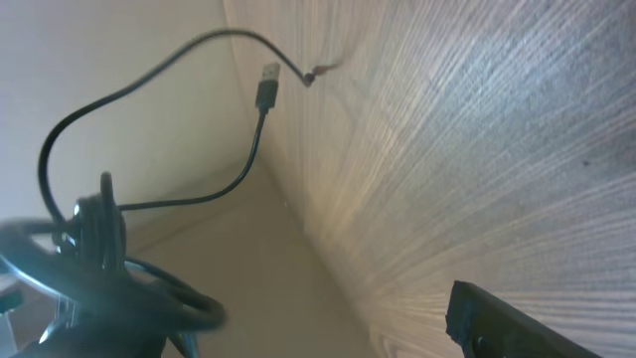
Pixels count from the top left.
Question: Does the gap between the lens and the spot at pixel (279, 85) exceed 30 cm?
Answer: yes

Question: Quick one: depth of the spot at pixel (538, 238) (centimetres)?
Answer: The camera sees the spot at pixel (538, 238) at a depth of 17.2 cm.

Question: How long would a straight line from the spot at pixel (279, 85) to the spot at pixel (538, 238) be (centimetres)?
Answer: The 3D distance between the spot at pixel (279, 85) and the spot at pixel (538, 238) comes to 35.9 cm.

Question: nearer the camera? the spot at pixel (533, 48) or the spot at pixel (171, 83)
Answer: When the spot at pixel (533, 48) and the spot at pixel (171, 83) are compared by distance to the camera, the closer is the spot at pixel (533, 48).

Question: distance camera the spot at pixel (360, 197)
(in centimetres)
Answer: Along the camera's viewing axis, the spot at pixel (360, 197) is 37.6 cm out.

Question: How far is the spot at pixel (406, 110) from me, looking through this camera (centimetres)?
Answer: Relative to the camera, the spot at pixel (406, 110) sits at a depth of 22.1 cm.

